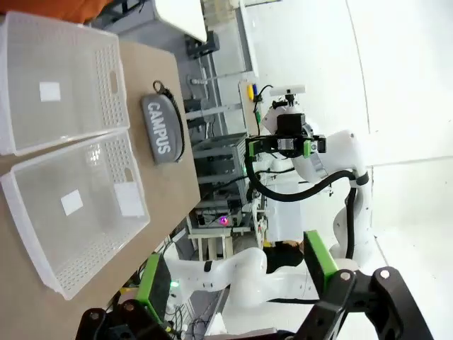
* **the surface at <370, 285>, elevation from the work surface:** 44 centimetres
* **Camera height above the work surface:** 41 centimetres
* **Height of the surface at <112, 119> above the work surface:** 4 centimetres
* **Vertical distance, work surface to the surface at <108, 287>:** 0 centimetres
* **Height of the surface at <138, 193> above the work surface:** 7 centimetres
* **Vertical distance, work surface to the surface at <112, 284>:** 0 centimetres
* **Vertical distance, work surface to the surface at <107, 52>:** 5 centimetres
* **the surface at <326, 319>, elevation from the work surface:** 42 centimetres
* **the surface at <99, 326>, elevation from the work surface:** 33 centimetres
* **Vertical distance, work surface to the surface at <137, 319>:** 35 centimetres
